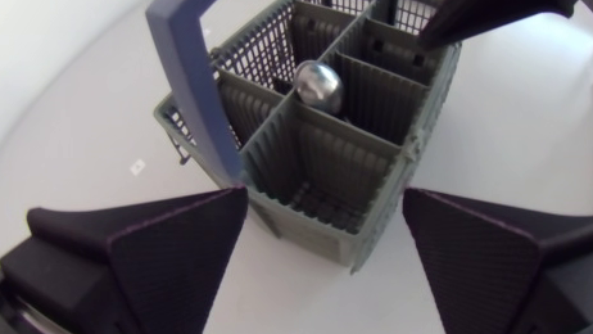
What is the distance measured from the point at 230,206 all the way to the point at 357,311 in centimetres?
16.4

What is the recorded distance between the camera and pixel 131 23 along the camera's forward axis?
467mm

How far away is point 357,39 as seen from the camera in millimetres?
207

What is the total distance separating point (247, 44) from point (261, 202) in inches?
5.17

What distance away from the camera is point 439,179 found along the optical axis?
0.249 meters

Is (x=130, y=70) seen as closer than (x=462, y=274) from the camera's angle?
No

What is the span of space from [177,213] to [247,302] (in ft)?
0.607

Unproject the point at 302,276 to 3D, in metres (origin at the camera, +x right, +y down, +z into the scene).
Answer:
(0.003, 0.091, 0.229)

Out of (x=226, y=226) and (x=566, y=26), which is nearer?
(x=226, y=226)

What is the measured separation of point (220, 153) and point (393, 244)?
171 mm

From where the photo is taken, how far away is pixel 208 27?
1.339ft

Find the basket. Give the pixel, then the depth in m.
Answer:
[338,162], 0.186 m

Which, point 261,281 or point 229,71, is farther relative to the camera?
point 261,281

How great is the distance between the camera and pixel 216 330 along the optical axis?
213 mm

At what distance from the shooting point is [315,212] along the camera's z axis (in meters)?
0.245

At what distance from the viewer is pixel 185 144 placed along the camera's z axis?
16.1 centimetres

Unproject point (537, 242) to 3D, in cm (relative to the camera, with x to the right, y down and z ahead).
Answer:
(4.7, 1.8, 4.2)

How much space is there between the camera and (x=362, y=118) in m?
0.219
